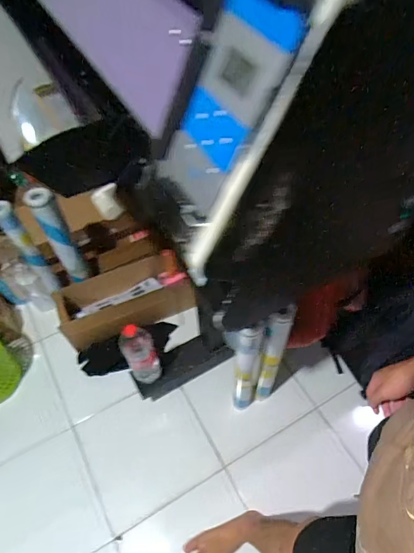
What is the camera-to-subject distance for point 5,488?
3.816ft

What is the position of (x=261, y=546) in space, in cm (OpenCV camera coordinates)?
(13.8, 68.2, 84.5)

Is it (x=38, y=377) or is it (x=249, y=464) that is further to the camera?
(x=38, y=377)

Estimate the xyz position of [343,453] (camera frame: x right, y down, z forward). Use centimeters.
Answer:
(49.9, 64.7, 123.4)

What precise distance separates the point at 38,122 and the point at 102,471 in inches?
43.67

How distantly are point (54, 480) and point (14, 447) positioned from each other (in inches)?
6.77

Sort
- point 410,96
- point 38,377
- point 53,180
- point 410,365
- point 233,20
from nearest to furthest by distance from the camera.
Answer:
point 233,20
point 410,96
point 410,365
point 53,180
point 38,377

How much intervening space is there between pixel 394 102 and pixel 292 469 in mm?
1167

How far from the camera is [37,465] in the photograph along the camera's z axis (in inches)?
47.76

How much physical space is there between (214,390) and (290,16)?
120.6cm

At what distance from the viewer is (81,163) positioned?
76.3cm

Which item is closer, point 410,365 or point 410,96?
point 410,96

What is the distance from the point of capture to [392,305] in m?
1.209

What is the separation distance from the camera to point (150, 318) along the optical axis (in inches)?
56.73

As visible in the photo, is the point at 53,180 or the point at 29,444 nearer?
the point at 53,180

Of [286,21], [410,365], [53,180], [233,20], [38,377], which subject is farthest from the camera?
[38,377]

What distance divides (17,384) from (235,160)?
130.0 centimetres

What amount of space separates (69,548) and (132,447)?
33.9 cm

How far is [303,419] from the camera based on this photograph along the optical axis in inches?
49.84

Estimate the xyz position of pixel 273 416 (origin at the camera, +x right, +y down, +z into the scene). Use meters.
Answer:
(0.252, 0.527, 1.301)

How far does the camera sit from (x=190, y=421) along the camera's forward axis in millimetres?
1326

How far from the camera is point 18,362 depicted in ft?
4.544

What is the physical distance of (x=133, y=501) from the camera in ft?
3.956
